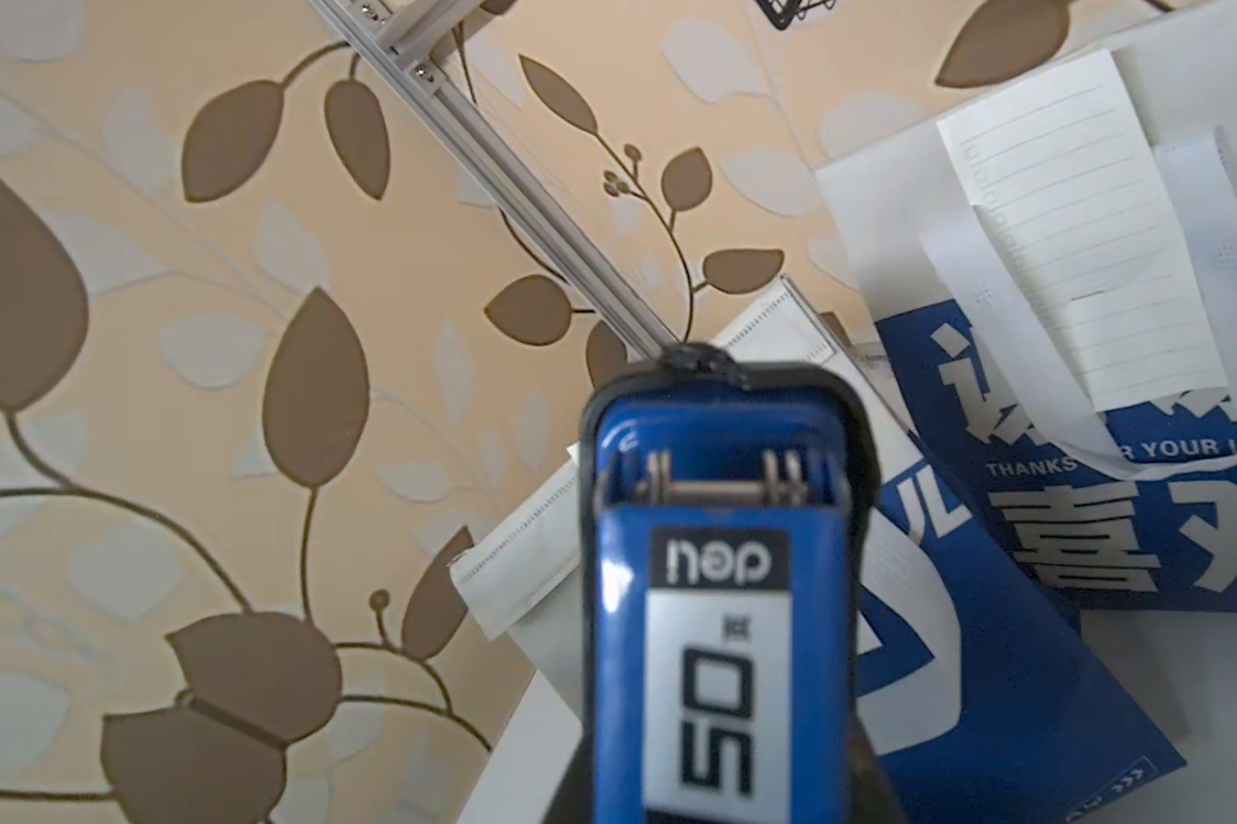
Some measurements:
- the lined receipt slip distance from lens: 30 cm.
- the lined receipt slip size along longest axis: 14 cm.
